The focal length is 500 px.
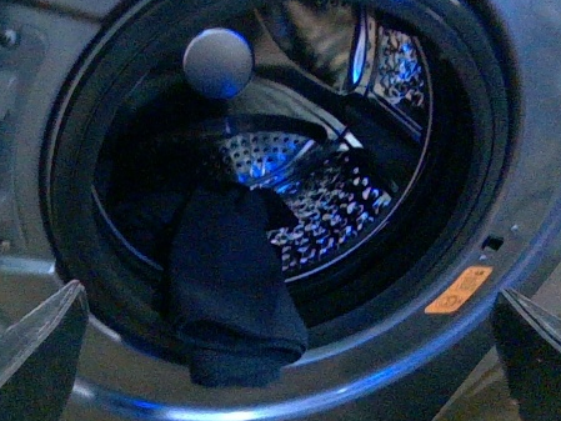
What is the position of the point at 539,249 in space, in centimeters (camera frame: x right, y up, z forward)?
(24.1, -3.6, 48.6)

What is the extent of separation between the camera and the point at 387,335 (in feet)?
1.686

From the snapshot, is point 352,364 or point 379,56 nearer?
point 352,364

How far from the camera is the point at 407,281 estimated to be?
19.22 inches

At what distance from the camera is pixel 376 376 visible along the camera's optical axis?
1.777ft

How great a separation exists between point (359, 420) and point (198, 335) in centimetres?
25.8

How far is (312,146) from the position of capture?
0.887 m

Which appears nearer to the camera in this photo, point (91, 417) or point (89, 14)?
point (89, 14)

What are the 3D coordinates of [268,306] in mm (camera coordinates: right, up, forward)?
(-12, -87, 455)

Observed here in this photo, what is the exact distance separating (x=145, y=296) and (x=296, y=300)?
0.169 m

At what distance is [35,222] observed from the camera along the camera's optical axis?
32.8 cm

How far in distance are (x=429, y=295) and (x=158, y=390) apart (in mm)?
276

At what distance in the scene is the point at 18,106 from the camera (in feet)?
0.919

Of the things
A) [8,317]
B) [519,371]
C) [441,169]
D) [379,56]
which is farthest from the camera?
[379,56]

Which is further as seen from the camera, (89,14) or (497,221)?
(497,221)

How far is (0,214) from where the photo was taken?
30.9 cm

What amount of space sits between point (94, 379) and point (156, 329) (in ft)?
0.243

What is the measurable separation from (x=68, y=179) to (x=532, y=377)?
296mm

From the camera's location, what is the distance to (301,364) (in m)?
0.505

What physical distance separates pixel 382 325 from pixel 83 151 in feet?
1.110

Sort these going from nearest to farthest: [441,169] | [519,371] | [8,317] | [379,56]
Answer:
1. [519,371]
2. [8,317]
3. [441,169]
4. [379,56]

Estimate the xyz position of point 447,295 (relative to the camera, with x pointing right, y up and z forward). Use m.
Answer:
(0.161, -0.082, 0.497)

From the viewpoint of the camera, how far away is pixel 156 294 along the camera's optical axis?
454 millimetres
